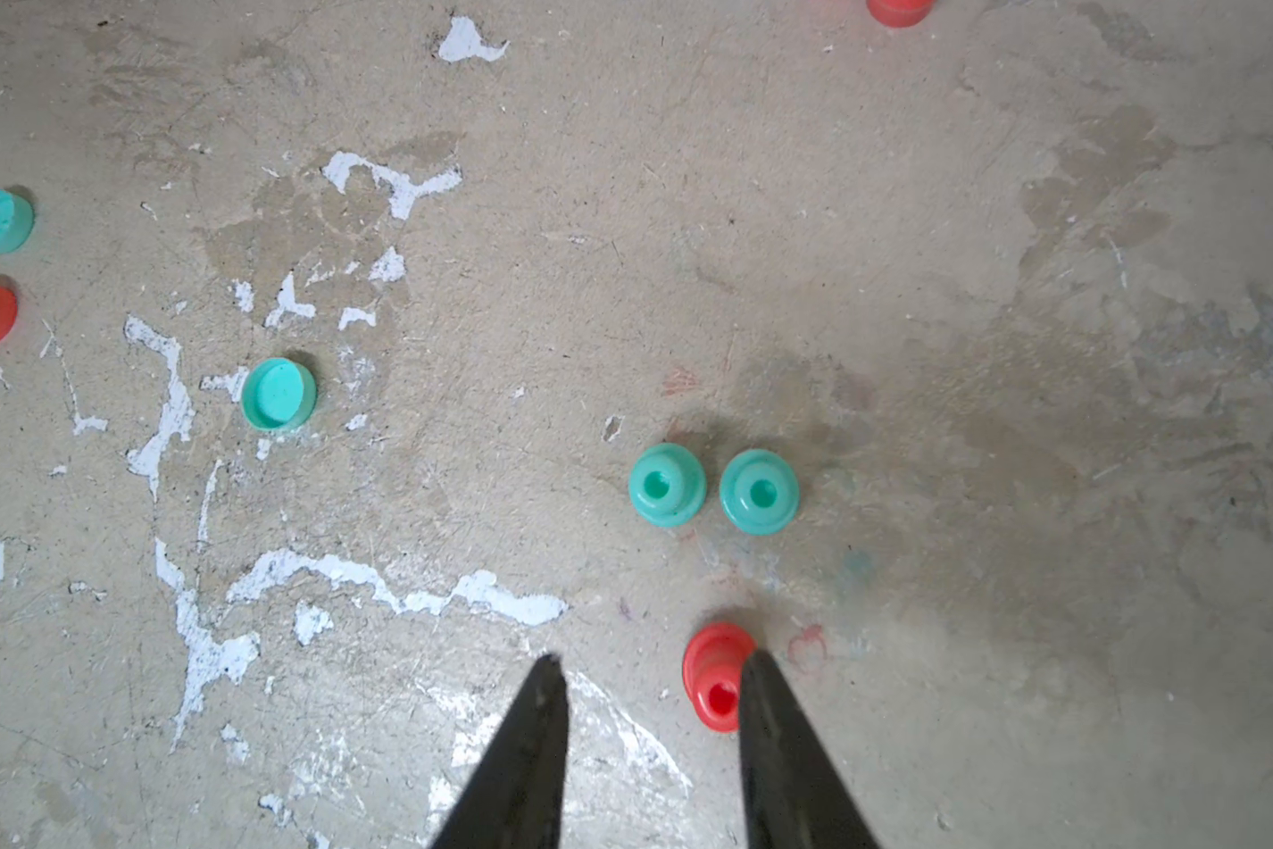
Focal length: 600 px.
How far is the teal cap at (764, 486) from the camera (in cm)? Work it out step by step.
Real size ≈ 2.3 cm
Edges: (731, 520), (787, 464)
Apparent size = √((787 - 731)² + (520 - 464)²) = 79 px
Depth = focal length × real size / apparent size = 600 × 2.3 / 79 = 17.5 cm
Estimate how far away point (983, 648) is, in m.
0.19
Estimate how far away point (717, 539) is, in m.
0.21
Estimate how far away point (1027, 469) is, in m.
0.20
